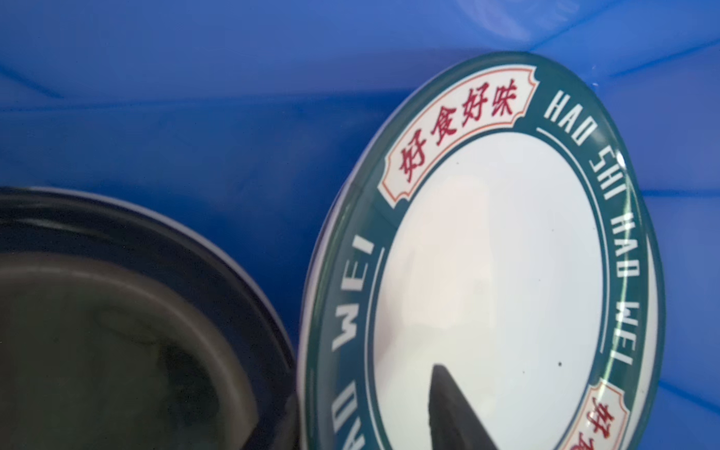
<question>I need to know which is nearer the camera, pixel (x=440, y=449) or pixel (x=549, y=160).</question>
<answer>pixel (x=440, y=449)</answer>
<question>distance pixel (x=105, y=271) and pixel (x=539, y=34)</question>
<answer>14.1 cm</answer>
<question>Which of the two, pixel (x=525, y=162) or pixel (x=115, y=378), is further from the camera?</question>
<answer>pixel (x=525, y=162)</answer>
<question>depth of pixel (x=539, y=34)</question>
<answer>10.1 cm</answer>
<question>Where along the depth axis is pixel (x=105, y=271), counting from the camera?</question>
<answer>9.7 cm</answer>
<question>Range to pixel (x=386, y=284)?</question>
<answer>11.2 cm</answer>
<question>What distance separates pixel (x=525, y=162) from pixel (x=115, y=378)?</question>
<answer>14.9 cm</answer>
